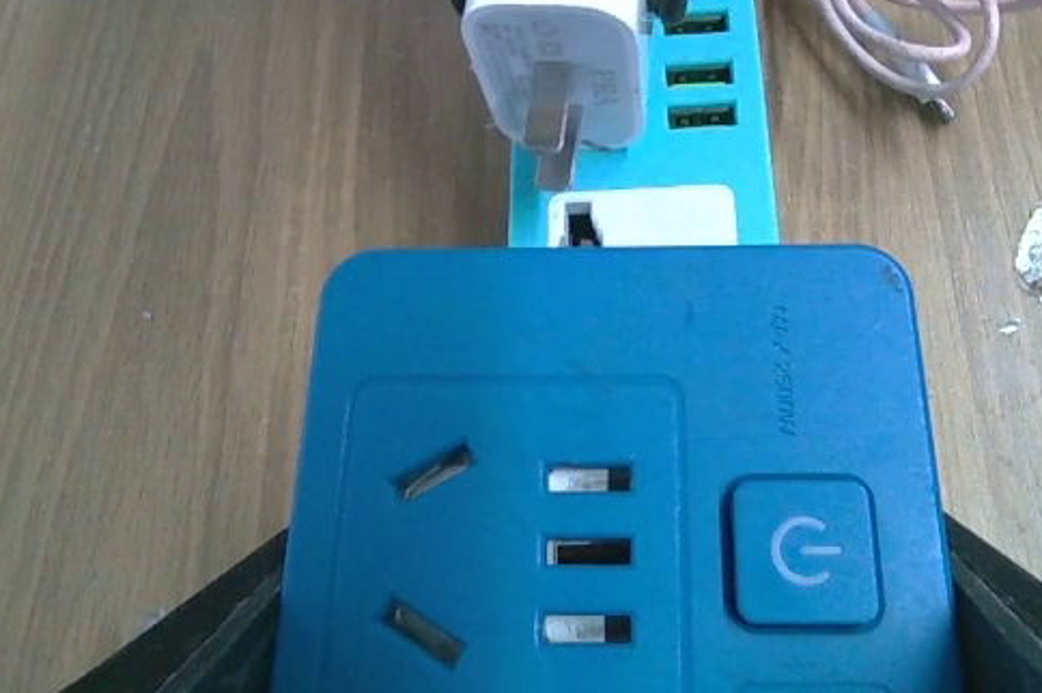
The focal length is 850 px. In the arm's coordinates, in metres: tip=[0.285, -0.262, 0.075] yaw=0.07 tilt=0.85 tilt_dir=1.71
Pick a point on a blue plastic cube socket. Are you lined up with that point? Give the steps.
Blue plastic cube socket: at (741, 392)
Where the gripper would land if lowered straight down: (619, 574)
Error right in the image: about 0.014 m
Error up in the image: about 0.014 m
Image right, in the arm's axes = (cos(yaw), sin(yaw)) = (cos(0.07), sin(0.07)) = (0.998, 0.070)
Image up, in the arm's axes = (-sin(yaw), cos(yaw)) = (-0.070, 0.998)
Move = error right * image right + error up * image up = 0.014 * (0.998, 0.070) + 0.014 * (-0.070, 0.998) = (0.013, 0.015) m
New position = tip + move = (0.285, -0.262) + (0.013, 0.015) = (0.298, -0.247) m
Distance to move = sqrt(0.013^2 + 0.015^2) = 0.01985 m
Lined up (within 0.02 m)? 0.01985 < 0.02, so yes
